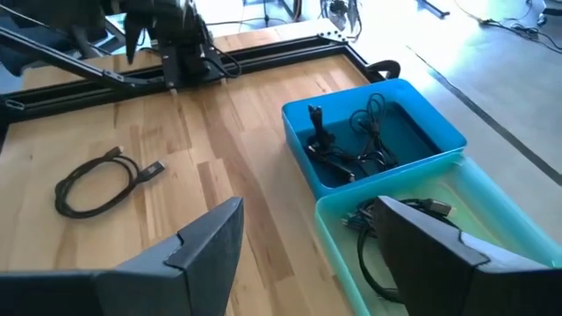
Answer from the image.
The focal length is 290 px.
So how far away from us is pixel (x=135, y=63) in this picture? Close to 67.6 centimeters.
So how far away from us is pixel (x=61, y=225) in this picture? Close to 41.8 centimeters.
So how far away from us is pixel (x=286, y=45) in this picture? Close to 71.4 centimeters.
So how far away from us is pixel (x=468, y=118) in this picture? Close to 186.5 centimeters.
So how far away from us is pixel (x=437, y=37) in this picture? Close to 253.8 centimeters.
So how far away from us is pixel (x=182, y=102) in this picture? Close to 59.5 centimeters.
